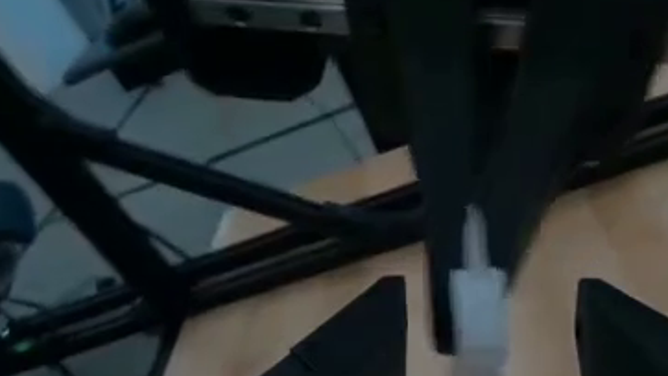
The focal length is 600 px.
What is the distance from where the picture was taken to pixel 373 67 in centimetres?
14.6

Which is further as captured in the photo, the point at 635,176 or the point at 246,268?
the point at 246,268

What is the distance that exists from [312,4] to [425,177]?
0.064 meters

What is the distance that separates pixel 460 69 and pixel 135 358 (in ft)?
1.946

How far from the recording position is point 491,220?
0.107 m

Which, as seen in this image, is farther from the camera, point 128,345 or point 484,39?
point 128,345

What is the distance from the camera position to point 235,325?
593mm

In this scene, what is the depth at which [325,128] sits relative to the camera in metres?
2.634

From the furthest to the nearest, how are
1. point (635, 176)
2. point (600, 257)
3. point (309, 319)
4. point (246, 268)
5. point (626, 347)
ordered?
point (246, 268) > point (309, 319) > point (635, 176) > point (600, 257) > point (626, 347)

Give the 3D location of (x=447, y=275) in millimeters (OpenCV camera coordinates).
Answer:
(21, 16, 107)

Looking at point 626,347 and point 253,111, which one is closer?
point 626,347

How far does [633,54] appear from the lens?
11.8 cm

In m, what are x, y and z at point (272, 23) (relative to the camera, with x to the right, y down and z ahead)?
(-0.016, -0.043, 0.163)

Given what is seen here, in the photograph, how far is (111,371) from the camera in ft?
2.080

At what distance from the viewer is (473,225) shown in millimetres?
107

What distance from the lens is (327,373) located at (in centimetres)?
7.0

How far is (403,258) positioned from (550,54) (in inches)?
17.59

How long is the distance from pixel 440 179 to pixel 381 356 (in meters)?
0.043

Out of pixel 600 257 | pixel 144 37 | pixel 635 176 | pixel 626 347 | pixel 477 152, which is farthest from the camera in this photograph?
pixel 144 37

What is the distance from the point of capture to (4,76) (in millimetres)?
515

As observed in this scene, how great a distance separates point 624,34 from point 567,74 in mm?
14

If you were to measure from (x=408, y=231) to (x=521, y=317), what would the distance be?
0.157 meters

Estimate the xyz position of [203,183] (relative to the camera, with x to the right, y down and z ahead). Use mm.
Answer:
(-111, -4, 551)
